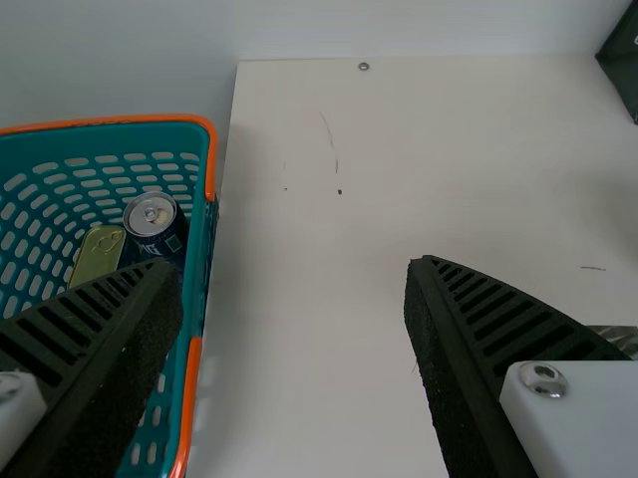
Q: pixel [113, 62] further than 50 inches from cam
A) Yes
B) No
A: B
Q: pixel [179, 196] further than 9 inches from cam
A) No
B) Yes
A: B
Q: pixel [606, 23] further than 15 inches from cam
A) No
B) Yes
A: B
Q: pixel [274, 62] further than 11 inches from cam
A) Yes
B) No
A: A
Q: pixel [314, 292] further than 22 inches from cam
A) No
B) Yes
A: A
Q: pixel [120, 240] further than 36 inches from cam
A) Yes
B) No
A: B
